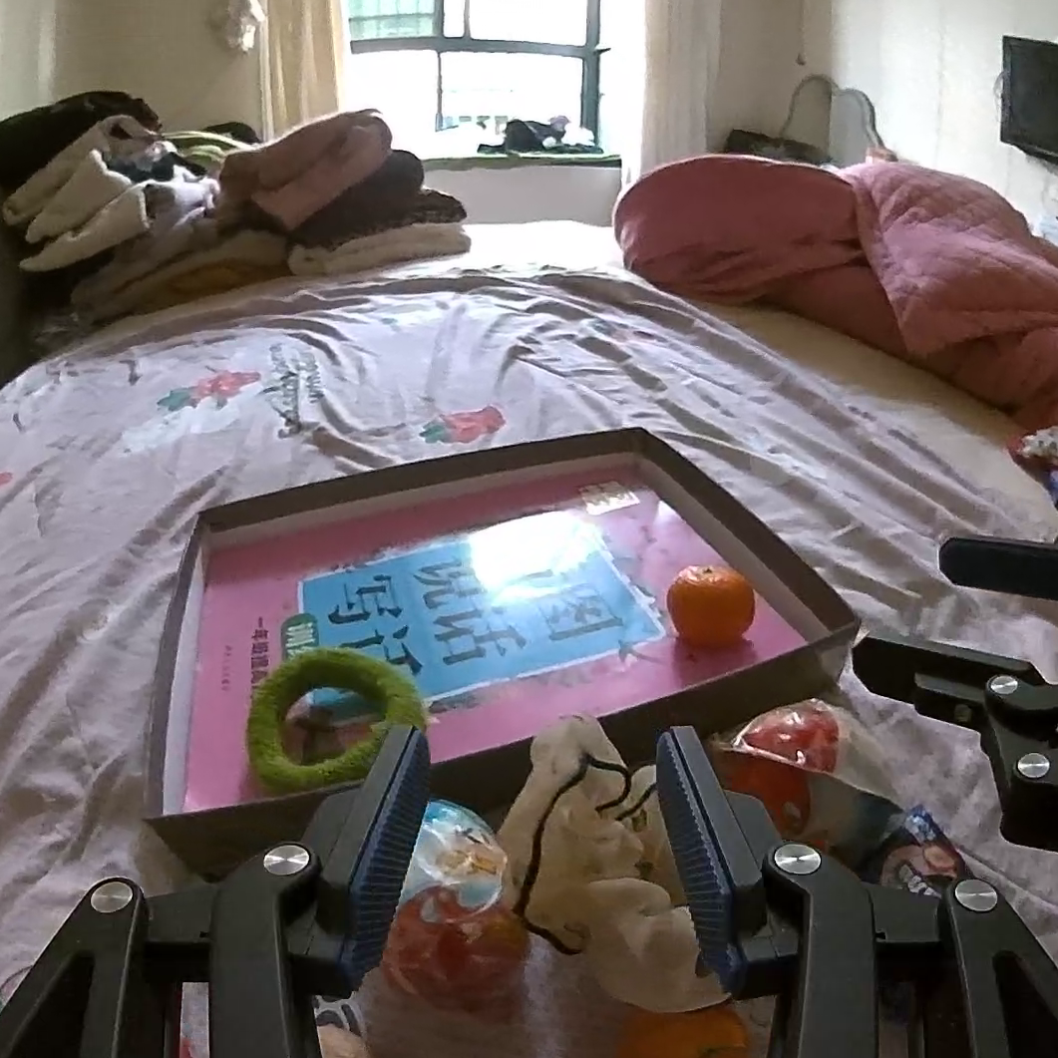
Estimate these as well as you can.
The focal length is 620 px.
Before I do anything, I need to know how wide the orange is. My estimate is 4.2 cm.
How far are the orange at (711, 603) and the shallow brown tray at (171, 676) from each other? It's about 24.7 cm.
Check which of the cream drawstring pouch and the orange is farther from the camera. It would be the orange.
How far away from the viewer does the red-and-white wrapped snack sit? Estimated at 18.0 cm.
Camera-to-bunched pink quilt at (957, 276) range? It's roughly 55.4 cm from the lens.
